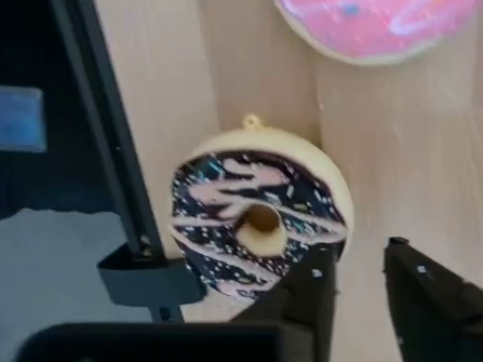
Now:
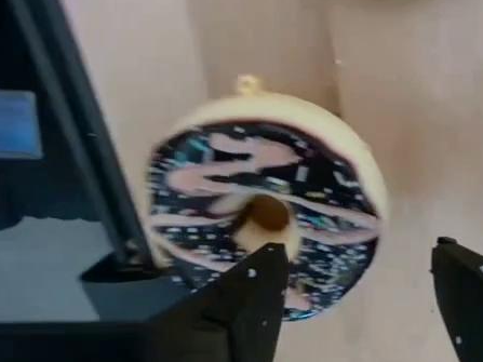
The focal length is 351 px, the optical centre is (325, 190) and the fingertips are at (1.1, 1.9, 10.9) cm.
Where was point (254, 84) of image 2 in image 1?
[257, 122]
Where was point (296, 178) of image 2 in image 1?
[286, 194]
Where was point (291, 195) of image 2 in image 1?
[281, 206]
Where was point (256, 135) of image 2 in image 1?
[258, 162]
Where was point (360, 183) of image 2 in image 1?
[332, 199]
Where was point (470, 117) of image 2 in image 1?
[416, 151]
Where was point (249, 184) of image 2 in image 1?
[250, 197]
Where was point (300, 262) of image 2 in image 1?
[286, 256]
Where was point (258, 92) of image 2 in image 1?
[260, 128]
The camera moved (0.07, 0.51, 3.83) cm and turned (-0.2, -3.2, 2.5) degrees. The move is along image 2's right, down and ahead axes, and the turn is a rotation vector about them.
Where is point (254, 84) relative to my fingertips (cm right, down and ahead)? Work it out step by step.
In image 1: (257, 122)
Lens distortion: small
Corrected for the turn = (257, 122) rotated by (0.2, 3.2, -2.5) degrees = (274, 124)
Disparity in y = 124 − 84 = 40 px
Pixels from centre = 124 − 190 = -66 px
Depth = (focal length × move down − pixels from centre × move ahead) / disparity = (351 × 0.51 − (-66) × 3.83) / 40 = (179.01 − (-252.78)) / 40 = 431.79 / 40 = 10.8 cm
Right of the camera = (x − centre x) × depth / focal length = (254 − 325) × 10.8 / 351 = -2.2 cm
Down from the camera = (y − centre y) × depth / focal length = (84 − 190) × 10.8 / 351 = -3.3 cm
Offset = (right, down, depth) − fingertips = (-2.2, -3.3, 10.8) − (1.1, 1.9, 10.9) = (-3.3, -5.2, -0.1) cm
Between the fingers? no
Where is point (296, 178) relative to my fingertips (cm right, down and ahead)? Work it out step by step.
In image 1: (286, 194)
Lens distortion: small
Corrected for the turn = (286, 194) rotated by (0.2, 3.2, -2.5) degrees = (306, 194)
Disparity in y = 194 − 178 = 16 px
Pixels from centre = 194 − 190 = 4 px
Depth = (focal length × move down − pixels from centre × move ahead) / disparity = (351 × 0.51 − 4 × 3.83) / 16 = (179.01 − 15.32) / 16 = 163.69 / 16 = 10.2 cm
Right of the camera = (x − centre x) × depth / focal length = (296 − 325) × 10.2 / 351 = -0.8 cm
Down from the camera = (y − centre y) × depth / focal length = (178 − 190) × 10.2 / 351 = -0.3 cm
Offset = (right, down, depth) − fingertips = (-0.8, -0.3, 10.2) − (1.1, 1.9, 10.9) = (-1.9, -2.2, -0.7) cm
Between the fingers? no
